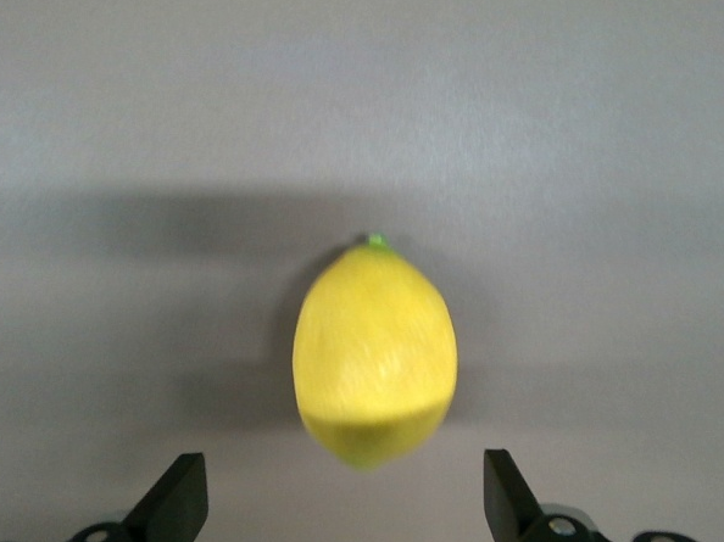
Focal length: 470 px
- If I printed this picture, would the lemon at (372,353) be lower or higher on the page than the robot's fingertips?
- higher
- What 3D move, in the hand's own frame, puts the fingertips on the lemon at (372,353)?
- 0.9 centimetres to the right, then 3.8 centimetres up, then 0.3 centimetres back
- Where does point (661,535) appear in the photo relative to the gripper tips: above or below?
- below
